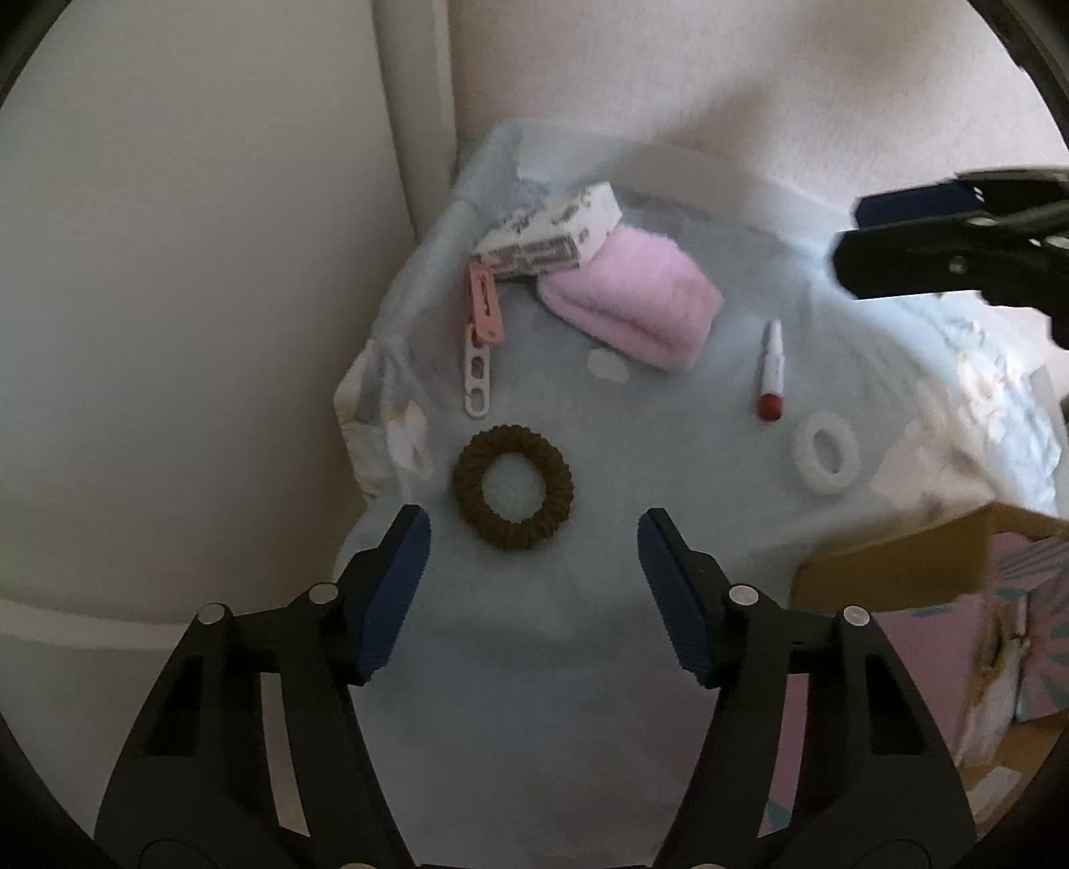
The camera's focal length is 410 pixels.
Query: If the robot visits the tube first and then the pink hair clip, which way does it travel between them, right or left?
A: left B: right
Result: A
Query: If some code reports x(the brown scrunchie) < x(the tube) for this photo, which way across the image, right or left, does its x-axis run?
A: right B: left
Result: A
